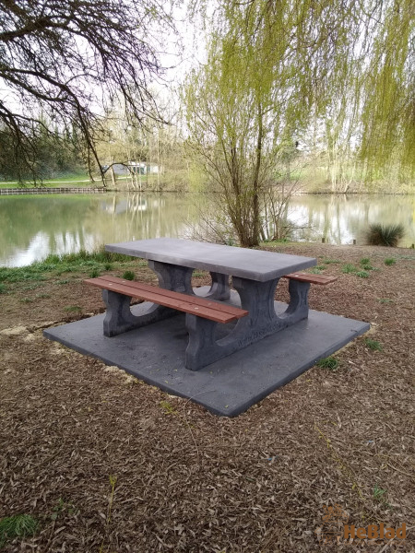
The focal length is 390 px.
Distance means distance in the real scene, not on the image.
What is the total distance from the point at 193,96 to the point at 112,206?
19.8 m

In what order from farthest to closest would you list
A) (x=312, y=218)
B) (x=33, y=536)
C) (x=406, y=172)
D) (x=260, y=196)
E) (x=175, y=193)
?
(x=175, y=193) > (x=312, y=218) > (x=260, y=196) > (x=406, y=172) > (x=33, y=536)

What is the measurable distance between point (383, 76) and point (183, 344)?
2603mm

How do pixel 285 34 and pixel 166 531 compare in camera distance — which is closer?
pixel 166 531

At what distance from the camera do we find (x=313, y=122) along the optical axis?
330cm

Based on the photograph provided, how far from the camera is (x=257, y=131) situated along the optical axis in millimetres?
9297

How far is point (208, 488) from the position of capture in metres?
1.98

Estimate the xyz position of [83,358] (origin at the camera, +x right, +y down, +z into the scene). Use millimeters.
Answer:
(-1100, 732, 3463)

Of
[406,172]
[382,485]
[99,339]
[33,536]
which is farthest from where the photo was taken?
[99,339]

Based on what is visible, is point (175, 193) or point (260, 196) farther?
point (175, 193)

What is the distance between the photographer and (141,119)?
5.04 metres

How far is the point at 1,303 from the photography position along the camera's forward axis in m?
5.06

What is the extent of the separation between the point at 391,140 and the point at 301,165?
880cm

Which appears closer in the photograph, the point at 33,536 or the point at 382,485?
the point at 33,536

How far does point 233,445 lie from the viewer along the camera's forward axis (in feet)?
7.59

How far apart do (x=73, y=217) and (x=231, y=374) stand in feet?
65.9

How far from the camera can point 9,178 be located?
21.4 ft

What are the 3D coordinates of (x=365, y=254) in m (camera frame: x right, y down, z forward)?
(3.49, -0.48, 8.62)

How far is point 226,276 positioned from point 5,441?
3.21 metres

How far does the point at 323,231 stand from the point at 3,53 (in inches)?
543

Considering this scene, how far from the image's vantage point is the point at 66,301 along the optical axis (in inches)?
203

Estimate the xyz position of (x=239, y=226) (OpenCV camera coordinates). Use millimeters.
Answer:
(860, -1358, 10555)

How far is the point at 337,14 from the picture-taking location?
2303 millimetres
